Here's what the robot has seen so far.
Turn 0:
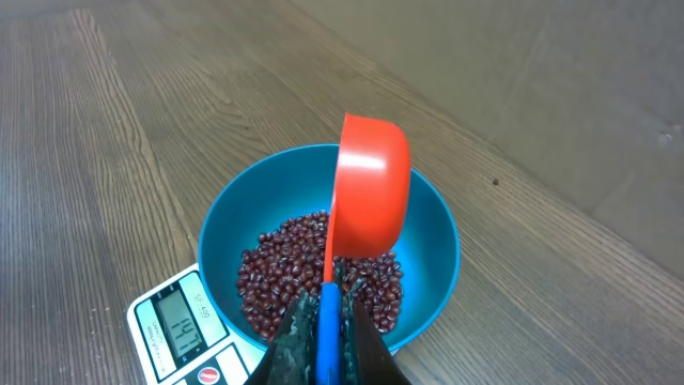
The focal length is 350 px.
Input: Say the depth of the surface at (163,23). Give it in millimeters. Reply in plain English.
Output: Estimated at 692 mm.
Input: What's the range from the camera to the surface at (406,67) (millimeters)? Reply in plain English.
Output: Estimated at 544 mm.
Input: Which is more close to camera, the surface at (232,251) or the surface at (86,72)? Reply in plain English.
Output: Going with the surface at (232,251).
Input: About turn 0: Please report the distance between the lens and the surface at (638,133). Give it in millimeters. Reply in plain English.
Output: It's roughly 315 mm from the lens.
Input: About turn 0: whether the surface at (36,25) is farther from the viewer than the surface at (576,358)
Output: yep
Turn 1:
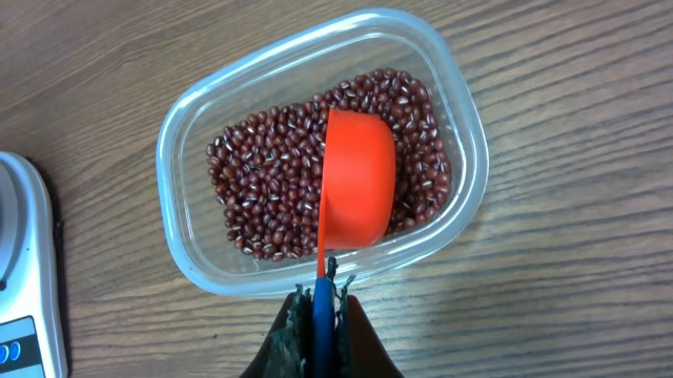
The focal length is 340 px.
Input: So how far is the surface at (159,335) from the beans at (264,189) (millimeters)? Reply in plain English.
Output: I get 153 mm.
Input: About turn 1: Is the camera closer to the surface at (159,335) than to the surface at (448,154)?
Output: nope
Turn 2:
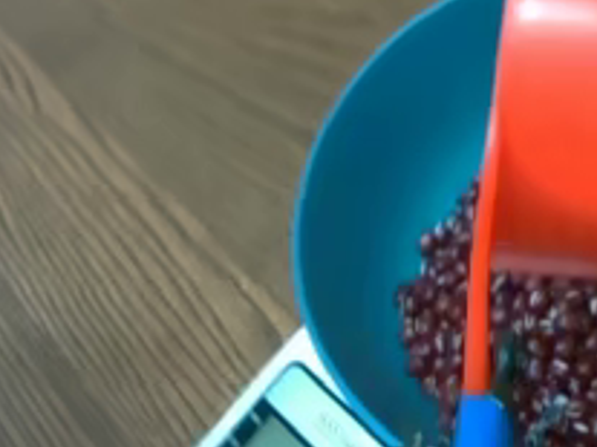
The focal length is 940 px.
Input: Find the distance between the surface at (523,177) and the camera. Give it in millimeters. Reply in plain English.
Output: Looks like 123 mm.
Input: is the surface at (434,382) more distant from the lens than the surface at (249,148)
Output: nope
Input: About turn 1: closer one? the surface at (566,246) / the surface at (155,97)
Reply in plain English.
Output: The surface at (566,246) is nearer.
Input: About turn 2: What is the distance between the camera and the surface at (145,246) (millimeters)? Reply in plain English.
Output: Roughly 421 mm from the viewpoint.
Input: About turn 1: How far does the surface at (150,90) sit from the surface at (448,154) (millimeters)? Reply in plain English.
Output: Straight line: 260 mm.
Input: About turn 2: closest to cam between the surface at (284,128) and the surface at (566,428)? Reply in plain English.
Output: The surface at (566,428) is nearer the lens.
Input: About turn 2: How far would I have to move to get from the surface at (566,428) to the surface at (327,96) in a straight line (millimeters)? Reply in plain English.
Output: I'd say 215 mm.
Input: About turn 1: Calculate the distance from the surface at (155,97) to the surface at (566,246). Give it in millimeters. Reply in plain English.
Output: About 323 mm, straight-line.
